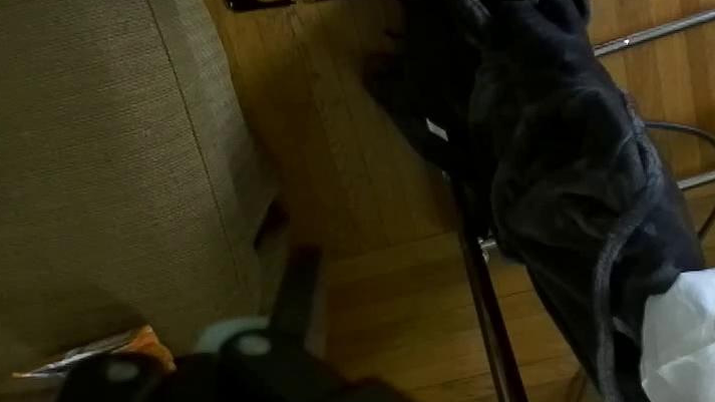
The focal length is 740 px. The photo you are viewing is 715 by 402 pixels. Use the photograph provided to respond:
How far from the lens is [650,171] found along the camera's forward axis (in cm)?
54.7

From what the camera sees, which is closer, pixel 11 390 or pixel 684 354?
pixel 684 354

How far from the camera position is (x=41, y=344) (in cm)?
84.6

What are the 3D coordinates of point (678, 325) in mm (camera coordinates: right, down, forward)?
(211, 82, 477)

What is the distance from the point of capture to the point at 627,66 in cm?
117.4

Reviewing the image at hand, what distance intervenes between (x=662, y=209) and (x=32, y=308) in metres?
0.665

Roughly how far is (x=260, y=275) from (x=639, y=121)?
1.780 feet

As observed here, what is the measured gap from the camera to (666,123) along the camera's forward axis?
1193mm

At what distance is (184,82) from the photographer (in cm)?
81.2

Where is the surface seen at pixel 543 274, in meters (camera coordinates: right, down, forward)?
(0.192, 0.076, 0.755)

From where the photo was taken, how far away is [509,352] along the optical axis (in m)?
0.693

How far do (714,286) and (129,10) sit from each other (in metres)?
0.605

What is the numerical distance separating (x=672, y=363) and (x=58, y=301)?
2.099 feet

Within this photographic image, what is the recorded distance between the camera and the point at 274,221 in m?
1.257

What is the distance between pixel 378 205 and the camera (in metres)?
1.296

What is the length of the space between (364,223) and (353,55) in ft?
0.981

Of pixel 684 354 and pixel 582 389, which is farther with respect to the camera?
pixel 582 389

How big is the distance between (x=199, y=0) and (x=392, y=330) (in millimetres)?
684

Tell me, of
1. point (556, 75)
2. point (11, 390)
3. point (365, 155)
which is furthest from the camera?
point (365, 155)

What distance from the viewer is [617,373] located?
596mm

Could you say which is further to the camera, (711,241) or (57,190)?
(711,241)

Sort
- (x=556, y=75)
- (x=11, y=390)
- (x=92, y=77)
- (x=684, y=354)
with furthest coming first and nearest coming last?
(x=11, y=390)
(x=92, y=77)
(x=556, y=75)
(x=684, y=354)

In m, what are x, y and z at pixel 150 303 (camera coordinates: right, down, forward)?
(-0.233, 0.115, 0.839)
